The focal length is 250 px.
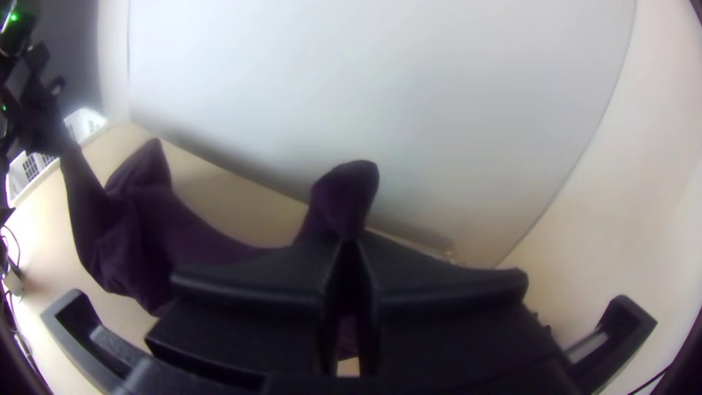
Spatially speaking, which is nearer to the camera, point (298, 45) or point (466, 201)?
point (298, 45)

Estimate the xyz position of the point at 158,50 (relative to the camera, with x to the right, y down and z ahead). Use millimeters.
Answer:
(-767, -464, 692)

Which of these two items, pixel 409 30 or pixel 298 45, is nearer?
pixel 409 30

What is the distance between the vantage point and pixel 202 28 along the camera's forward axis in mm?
608

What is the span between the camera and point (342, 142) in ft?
2.283

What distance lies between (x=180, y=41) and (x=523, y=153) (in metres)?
1.152

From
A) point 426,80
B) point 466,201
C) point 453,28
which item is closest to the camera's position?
point 453,28

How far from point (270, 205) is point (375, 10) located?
507 millimetres

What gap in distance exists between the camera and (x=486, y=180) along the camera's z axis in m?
0.644

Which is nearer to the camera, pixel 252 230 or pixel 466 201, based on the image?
pixel 252 230

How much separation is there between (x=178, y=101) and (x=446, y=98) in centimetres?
93.3

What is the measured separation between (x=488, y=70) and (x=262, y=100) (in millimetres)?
617

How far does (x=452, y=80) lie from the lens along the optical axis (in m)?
0.532

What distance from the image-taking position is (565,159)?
53.8 cm

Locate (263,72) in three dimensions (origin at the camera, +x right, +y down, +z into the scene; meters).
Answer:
(-0.248, -0.268, 0.642)

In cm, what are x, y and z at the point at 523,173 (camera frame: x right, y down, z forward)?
(49.5, 1.7, 60.1)

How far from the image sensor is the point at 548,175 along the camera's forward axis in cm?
58.2

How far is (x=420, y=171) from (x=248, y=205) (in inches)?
17.86

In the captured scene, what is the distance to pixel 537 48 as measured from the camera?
0.425 metres

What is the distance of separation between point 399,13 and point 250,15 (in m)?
0.401

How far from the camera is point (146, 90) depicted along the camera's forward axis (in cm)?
81.1

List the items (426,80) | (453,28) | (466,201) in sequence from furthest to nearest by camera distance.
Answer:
(466,201) → (426,80) → (453,28)

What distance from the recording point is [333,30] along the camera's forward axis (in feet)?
1.766
